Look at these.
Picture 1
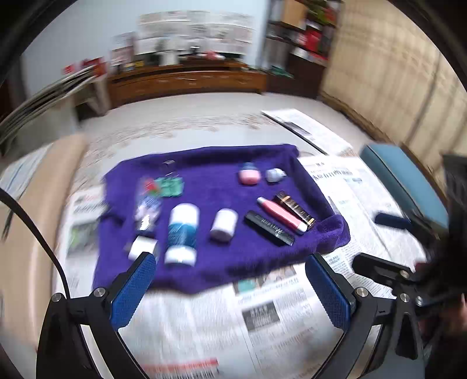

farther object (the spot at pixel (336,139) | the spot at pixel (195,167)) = The spot at pixel (336,139).
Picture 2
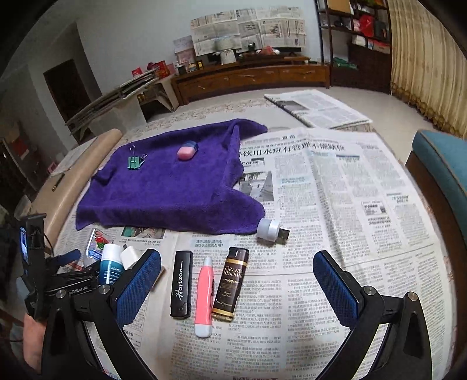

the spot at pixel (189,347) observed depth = 13.3 cm.
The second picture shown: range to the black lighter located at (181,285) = 17.1 cm.
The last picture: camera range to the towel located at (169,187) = 28.6 cm.
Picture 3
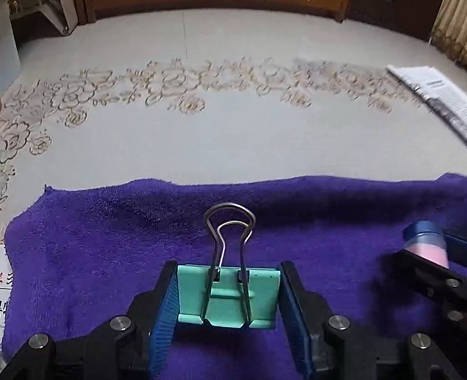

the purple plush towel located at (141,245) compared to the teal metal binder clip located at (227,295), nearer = The teal metal binder clip.
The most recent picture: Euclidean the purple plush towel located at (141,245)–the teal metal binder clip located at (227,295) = 7.0 cm.
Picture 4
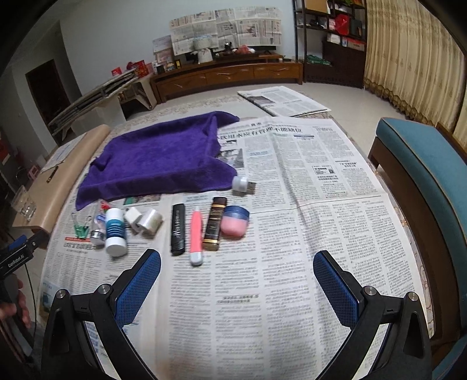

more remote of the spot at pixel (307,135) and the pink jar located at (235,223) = The spot at pixel (307,135).
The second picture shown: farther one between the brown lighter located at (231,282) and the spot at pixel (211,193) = The spot at pixel (211,193).
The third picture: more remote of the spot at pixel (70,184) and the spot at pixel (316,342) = The spot at pixel (70,184).
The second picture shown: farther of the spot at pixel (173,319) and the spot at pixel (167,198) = The spot at pixel (167,198).
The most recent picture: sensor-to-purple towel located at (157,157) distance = 36.6 cm.
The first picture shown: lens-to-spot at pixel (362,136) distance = 173.1 cm.
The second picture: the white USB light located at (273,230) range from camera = 18.3 cm.
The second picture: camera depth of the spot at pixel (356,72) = 143.8 cm.
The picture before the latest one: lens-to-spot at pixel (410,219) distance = 18.4 cm.
